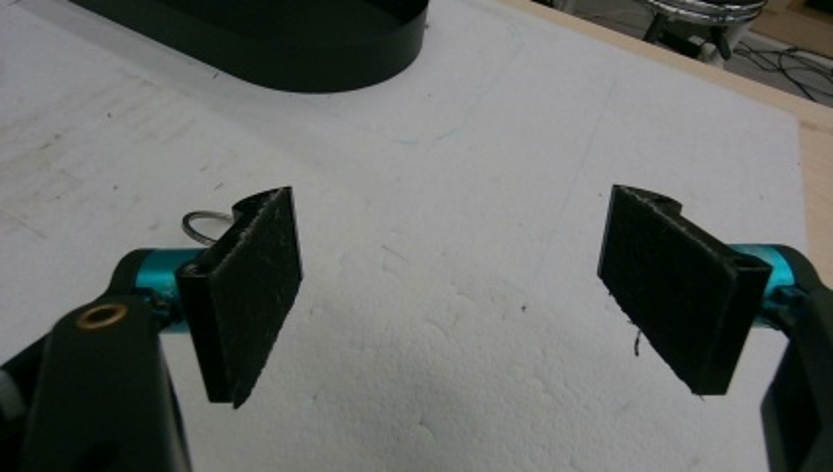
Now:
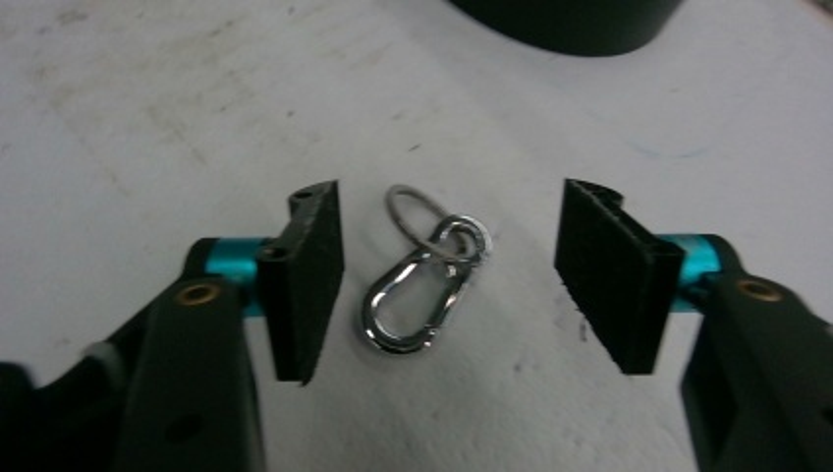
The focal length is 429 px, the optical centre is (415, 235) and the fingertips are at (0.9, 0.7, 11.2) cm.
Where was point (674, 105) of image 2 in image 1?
[430, 105]
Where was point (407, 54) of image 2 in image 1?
[209, 123]
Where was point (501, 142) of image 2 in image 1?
[289, 165]
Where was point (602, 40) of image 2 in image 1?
[367, 75]
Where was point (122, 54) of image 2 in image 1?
out of view
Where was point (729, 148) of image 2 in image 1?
[476, 124]
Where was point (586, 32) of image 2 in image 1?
[353, 72]
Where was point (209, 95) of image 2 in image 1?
[45, 190]
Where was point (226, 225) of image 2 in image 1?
[68, 276]
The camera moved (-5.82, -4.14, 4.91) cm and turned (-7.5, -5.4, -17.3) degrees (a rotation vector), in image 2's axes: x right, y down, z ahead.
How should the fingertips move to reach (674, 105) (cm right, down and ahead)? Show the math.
In image 1: (430, 105)
Lens distortion: small
With the camera's turn undone = (430, 105) rotated by (7.5, 5.4, 17.3) degrees = (521, 57)
Parallax in x = 521 - 674 = -153 px
Pixels from centre = 521 - 415 = 106 px
Depth = (focal length * move right - pixels from centre * move ahead) / parallax = (429 * (-5.82) - 106 * 4.91) / (-153) = (-2496.78 - 520.46) / (-153) = -3017.24 / (-153) = 19.7 cm
Right of the camera = (x - centre x) * depth / focal length = (674 - 415) * 19.7 / 429 = 11.9 cm
Down from the camera = (y - centre y) * depth / focal length = (105 - 235) * 19.7 / 429 = -6.0 cm
From the fingertips = (right, down, depth) - fingertips = (11.9, -6.0, 19.7) - (0.9, 0.7, 11.2) = (11.0, -6.7, 8.5) cm
Between the fingers? no
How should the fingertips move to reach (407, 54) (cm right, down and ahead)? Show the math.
In image 1: (209, 123)
Lens distortion: small
With the camera's turn undone = (209, 123) rotated by (7.5, 5.4, 17.3) degrees = (298, 14)
Parallax in x = 298 - 407 = -109 px
Pixels from centre = 298 - 415 = -117 px
Depth = (focal length * move right - pixels from centre * move ahead) / parallax = (429 * (-5.82) - (-117) * 4.91) / (-109) = (-2496.78 - (-574.47)) / (-109) = -1922.31 / (-109) = 17.6 cm
Right of the camera = (x - centre x) * depth / focal length = (407 - 415) * 17.6 / 429 = -0.3 cm
Down from the camera = (y - centre y) * depth / focal length = (54 - 235) * 17.6 / 429 = -7.4 cm
From the fingertips = (right, down, depth) - fingertips = (-0.3, -7.4, 17.6) - (0.9, 0.7, 11.2) = (-1.2, -8.1, 6.4) cm
Between the fingers? no
